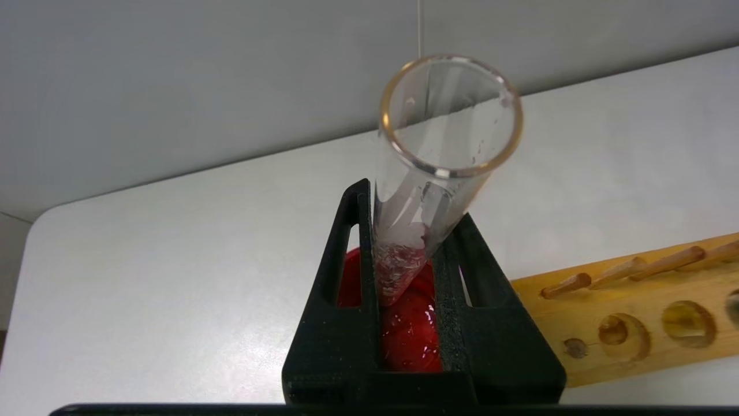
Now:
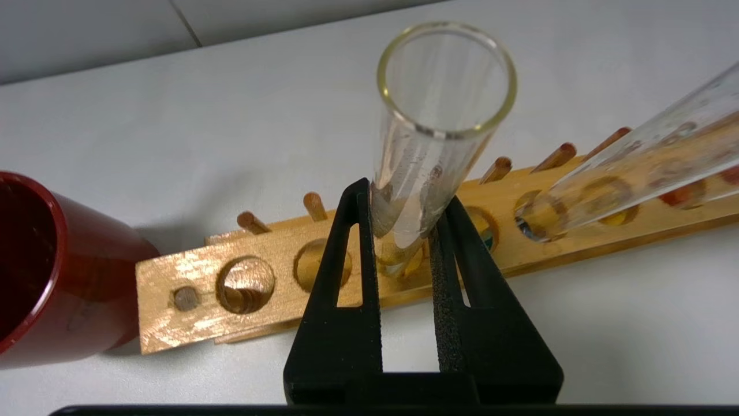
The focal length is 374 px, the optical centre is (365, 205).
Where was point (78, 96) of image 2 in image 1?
[322, 162]
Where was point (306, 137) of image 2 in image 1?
[534, 195]
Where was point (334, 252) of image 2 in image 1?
on the gripper
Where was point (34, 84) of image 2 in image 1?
[283, 153]
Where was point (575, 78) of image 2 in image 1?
out of view
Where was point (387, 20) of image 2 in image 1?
[586, 85]
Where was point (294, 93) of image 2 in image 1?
[513, 155]
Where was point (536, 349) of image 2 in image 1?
on the gripper
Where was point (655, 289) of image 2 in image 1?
out of view
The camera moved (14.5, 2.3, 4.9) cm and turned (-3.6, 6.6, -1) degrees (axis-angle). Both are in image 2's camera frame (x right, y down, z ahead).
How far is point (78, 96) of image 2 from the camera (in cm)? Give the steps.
In image 1: (322, 162)
Lens distortion: small
Without the rotation = (322, 162) rotated by (3.6, -6.6, 1) degrees = (278, 136)
Disparity in x = 278 - 78 = 200 px
Pixels from centre = 278 - 365 = -87 px
Depth = (focal length * move right - pixels from centre * move ahead) / disparity = (374 * 14.5 - (-87) * 4.9) / 200 = (5423 - (-426.3)) / 200 = 5849.3 / 200 = 29.2 cm
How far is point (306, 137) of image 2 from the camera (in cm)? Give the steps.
In image 1: (534, 195)
Lens distortion: small
Without the rotation = (534, 195) rotated by (3.6, -6.6, 1) degrees = (485, 175)
Disparity in x = 485 - 306 = 179 px
Pixels from centre = 485 - 365 = 120 px
Depth = (focal length * move right - pixels from centre * move ahead) / disparity = (374 * 14.5 - 120 * 4.9) / 179 = (5423 - 588) / 179 = 4835 / 179 = 27.0 cm
